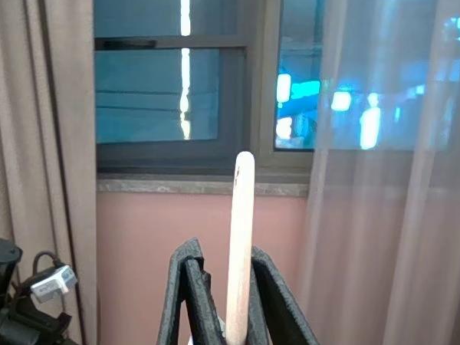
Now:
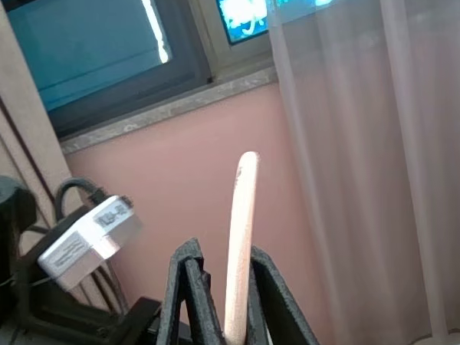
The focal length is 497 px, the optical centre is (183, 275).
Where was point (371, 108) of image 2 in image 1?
[376, 249]
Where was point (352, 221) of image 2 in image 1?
[327, 337]
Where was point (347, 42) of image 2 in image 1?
[375, 189]
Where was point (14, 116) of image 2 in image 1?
[66, 145]
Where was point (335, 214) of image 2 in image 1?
[315, 326]
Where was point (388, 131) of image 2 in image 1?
[384, 273]
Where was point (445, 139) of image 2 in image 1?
[428, 295]
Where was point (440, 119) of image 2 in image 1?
[429, 278]
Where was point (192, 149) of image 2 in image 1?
[211, 227]
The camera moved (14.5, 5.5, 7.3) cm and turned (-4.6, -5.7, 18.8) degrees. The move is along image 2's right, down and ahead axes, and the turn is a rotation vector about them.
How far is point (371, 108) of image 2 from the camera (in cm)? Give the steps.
Same point in image 1: (376, 249)
Lens distortion: small
With the camera's turn undone = (376, 249) rotated by (4.6, 5.7, -18.8) degrees = (411, 134)
Disparity in x = 411 - 371 = 40 px
Pixels from centre = 411 - 183 = 228 px
Depth = (focal length * move right - pixels from centre * move ahead) / disparity = (497 * 14.5 - 228 * 7.3) / 40 = (7206.5 - 1664.4) / 40 = 5542.1 / 40 = 138.6 cm
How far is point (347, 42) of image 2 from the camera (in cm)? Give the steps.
Same point in image 1: (375, 189)
Lens distortion: small
With the camera's turn undone = (375, 189) rotated by (4.6, 5.7, -18.8) degrees = (391, 73)
Disparity in x = 391 - 347 = 44 px
Pixels from centre = 391 - 183 = 208 px
Depth = (focal length * move right - pixels from centre * move ahead) / disparity = (497 * 14.5 - 208 * 7.3) / 44 = (7206.5 - 1518.4) / 44 = 5688.1 / 44 = 129.3 cm
